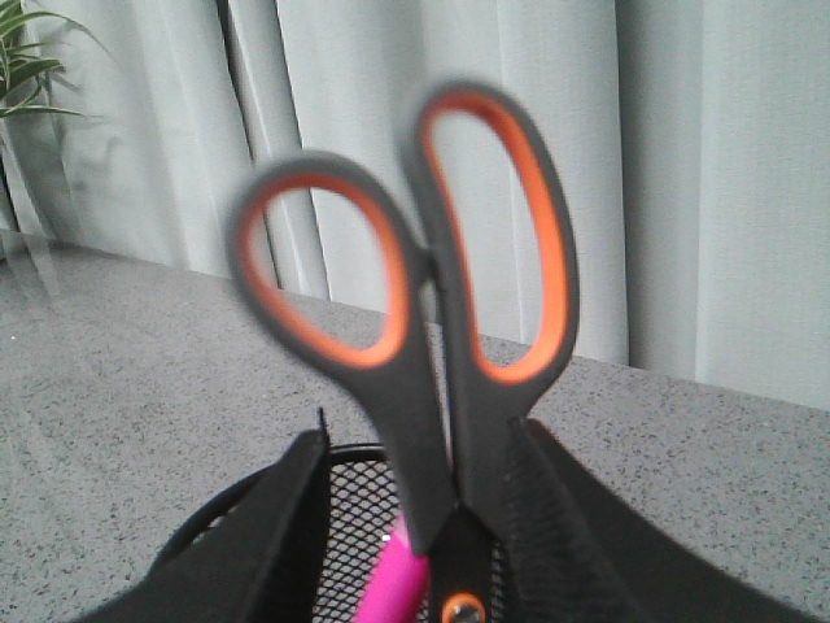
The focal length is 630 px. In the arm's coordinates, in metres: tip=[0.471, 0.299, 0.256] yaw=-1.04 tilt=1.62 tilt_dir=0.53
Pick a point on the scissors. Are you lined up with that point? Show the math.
Scissors: pixel (454, 483)
Where the gripper would land, going straight down: (446, 621)
Gap right in the picture ≈ 0.005 m
Gap up in the picture ≈ 0.013 m
Picture right, in the arm's axes = (cos(yaw), sin(yaw)) = (cos(-1.04), sin(-1.04)) = (0.506, -0.862)
Picture up, in the arm's axes = (-sin(yaw), cos(yaw)) = (0.862, 0.506)
Move = gap right * picture right + gap up * picture up = 0.005 * (0.506, -0.862) + 0.013 * (0.862, 0.506) = (0.014, 0.002) m
Target = tip + move = (0.471, 0.299) + (0.014, 0.002) = (0.485, 0.301) m
Length of the move = sqrt(0.014^2 + 0.002^2) = 0.014 m
Lined up (within 0.02 m)? 0.014 < 0.02, so yes
